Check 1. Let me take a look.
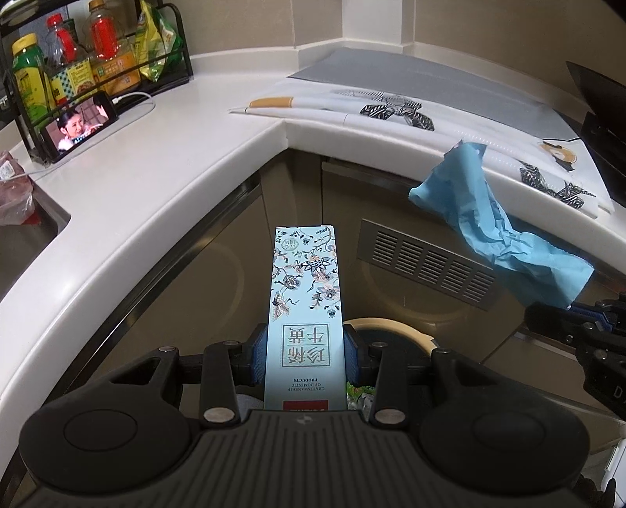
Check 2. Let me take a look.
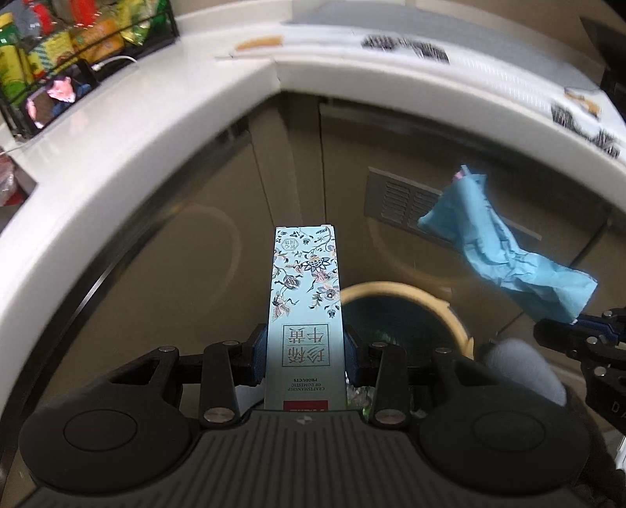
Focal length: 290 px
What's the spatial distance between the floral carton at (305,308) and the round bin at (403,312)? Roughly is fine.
It comes to 15 inches.

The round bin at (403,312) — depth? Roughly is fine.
20 inches from the camera.

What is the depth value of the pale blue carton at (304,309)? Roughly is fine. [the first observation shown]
I'd say 6 inches.

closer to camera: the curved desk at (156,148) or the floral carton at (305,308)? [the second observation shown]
The floral carton is nearer.

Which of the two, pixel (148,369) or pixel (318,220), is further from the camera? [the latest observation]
That would be pixel (318,220).

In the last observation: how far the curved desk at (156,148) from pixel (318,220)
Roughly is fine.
Best guess: 13 inches.

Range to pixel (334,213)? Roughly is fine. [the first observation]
Pixel (334,213) sits about 16 inches away.

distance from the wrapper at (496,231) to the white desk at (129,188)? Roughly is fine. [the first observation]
About 13 inches, straight-line.

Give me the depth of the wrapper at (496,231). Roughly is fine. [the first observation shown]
Around 6 inches.

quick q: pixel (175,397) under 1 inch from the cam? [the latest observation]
Nope.

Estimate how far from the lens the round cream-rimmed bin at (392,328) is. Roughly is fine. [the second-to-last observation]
20 inches from the camera.

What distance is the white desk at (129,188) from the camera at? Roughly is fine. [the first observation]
Roughly 10 inches.

